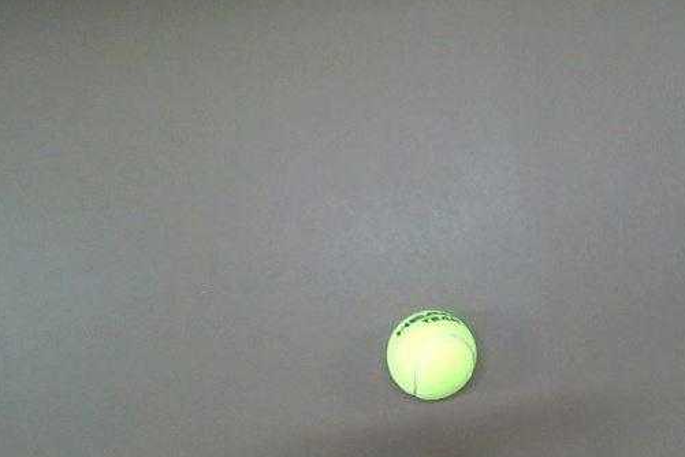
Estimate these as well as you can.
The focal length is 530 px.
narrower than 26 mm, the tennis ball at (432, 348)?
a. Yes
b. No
b

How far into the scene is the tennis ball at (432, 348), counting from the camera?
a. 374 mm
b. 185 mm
a

